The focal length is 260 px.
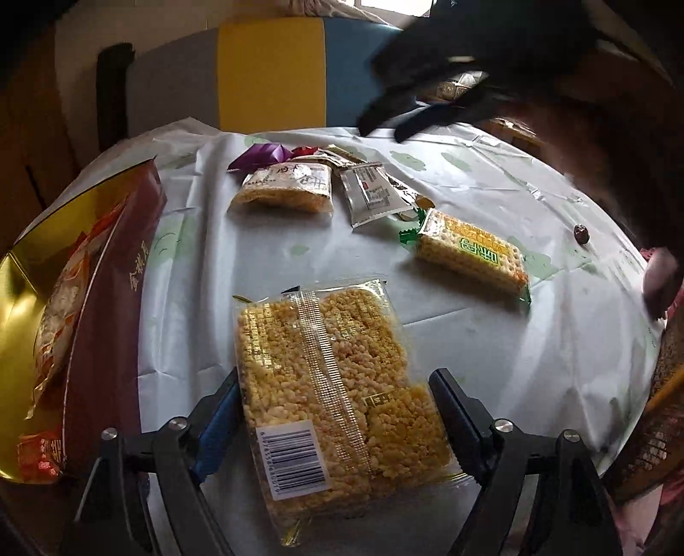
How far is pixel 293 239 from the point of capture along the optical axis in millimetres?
182

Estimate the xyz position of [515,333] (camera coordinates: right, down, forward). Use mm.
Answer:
(114, 23, 142)

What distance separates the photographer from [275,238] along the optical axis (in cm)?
18.2

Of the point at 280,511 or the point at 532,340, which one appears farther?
the point at 532,340

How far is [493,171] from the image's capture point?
1.144 ft

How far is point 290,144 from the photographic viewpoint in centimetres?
31.6

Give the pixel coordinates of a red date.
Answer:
(581,234)

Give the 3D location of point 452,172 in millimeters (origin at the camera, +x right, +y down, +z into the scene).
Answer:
(158, -176, 312)

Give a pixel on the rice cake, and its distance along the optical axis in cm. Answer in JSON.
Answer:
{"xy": [470, 257], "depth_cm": 16.0}

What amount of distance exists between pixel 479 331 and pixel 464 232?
7.9 cm

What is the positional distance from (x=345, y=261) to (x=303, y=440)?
11.8 cm

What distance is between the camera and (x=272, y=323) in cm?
11.1

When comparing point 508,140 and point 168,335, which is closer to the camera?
point 168,335

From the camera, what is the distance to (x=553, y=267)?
0.632 feet

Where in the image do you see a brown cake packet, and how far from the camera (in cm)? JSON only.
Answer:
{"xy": [286, 188], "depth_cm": 18.8}

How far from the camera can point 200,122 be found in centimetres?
60.4

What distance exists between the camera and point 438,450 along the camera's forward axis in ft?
0.266

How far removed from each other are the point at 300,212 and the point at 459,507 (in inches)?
8.73

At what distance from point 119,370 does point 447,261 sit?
20.8cm

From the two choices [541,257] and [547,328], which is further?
[541,257]
